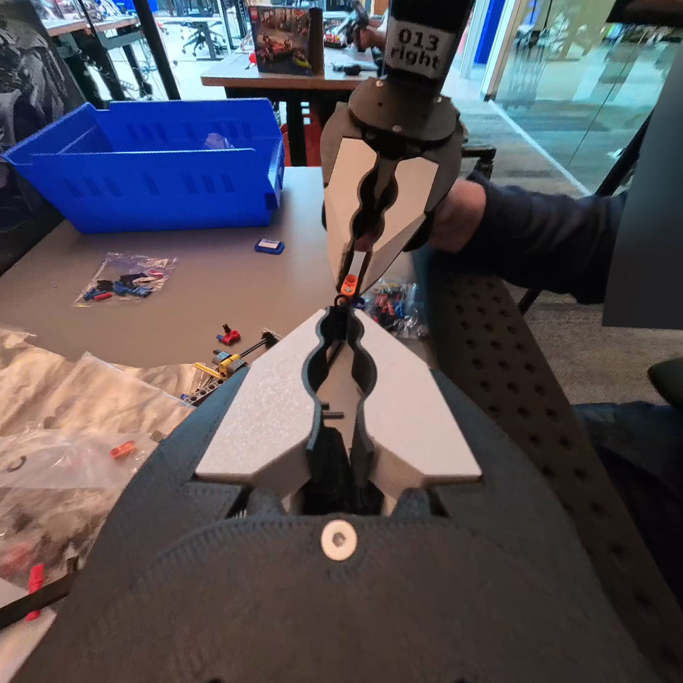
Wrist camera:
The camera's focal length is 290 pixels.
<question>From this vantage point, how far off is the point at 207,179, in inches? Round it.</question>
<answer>Estimated at 14 in.</answer>
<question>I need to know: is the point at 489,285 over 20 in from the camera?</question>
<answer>no</answer>
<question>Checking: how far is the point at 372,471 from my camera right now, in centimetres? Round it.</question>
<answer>Maybe 7 cm.</answer>
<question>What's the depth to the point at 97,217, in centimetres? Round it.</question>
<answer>Estimated at 38 cm.</answer>
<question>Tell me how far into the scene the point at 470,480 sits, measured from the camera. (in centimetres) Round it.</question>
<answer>The camera is 6 cm from the point at 470,480.</answer>
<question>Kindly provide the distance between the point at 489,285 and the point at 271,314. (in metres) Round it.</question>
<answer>~0.24 m</answer>
